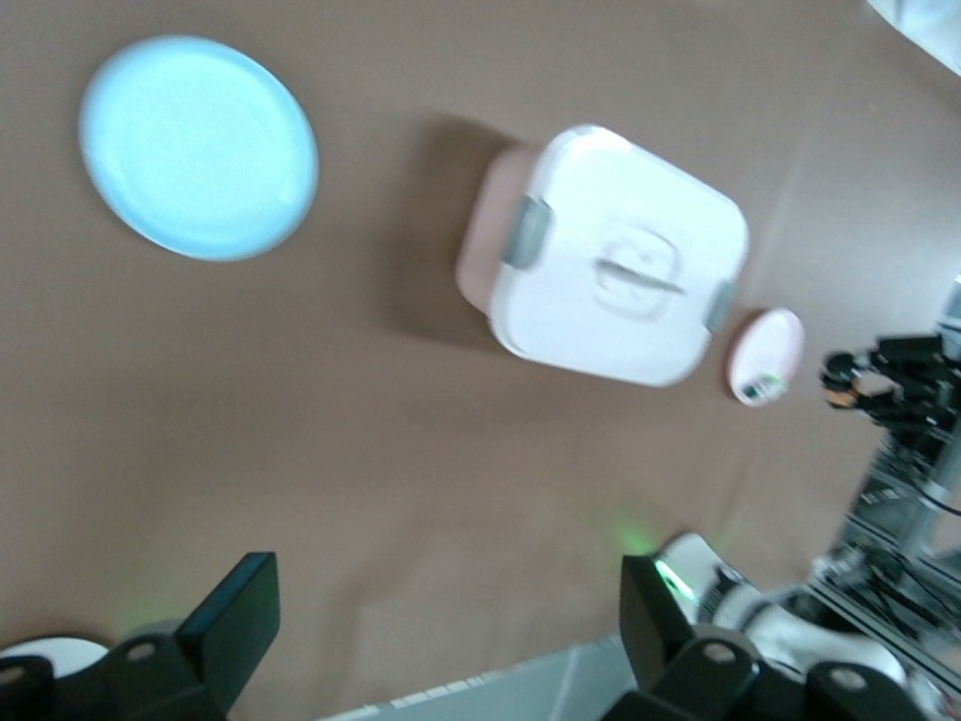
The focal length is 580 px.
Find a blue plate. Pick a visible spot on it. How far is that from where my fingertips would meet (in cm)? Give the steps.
Where the fingertips would meet: at (448, 587), depth: about 16.4 cm
Blue plate: at (198, 146), depth: about 52.6 cm
Ahead = object depth - fingertip depth = 52.6 - 16.4 = 36.2 cm
Right of the fingertips: about -25.0 cm
Down from the fingertips: about -26.3 cm
Total distance = sqrt(ahead^2 + right^2 + down^2) = sqrt(36.2^2 + (-25.0)^2 + (-26.3)^2) = 51.3 cm
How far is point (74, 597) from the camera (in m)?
0.620
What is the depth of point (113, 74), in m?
0.474
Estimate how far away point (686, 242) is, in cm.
66.5
